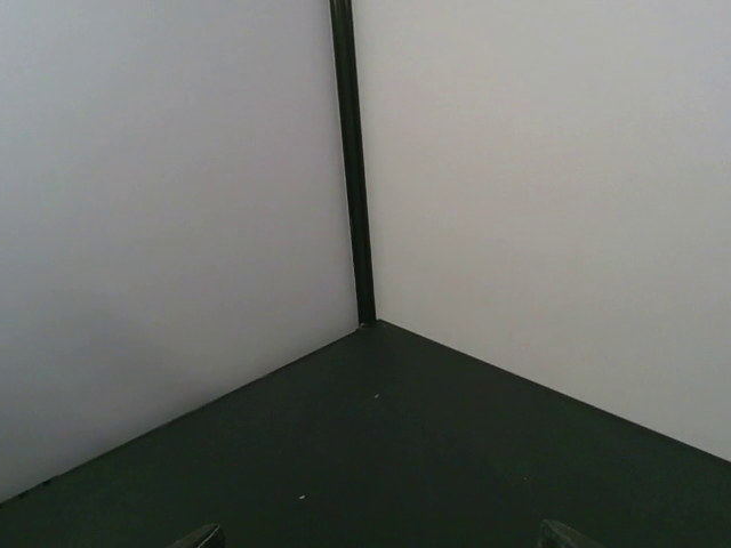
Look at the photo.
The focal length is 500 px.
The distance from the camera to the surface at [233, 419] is 77.4 cm.
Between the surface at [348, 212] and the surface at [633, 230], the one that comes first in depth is the surface at [633, 230].
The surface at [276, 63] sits 83.1 cm from the camera.
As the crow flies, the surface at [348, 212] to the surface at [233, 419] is 45.9 cm.
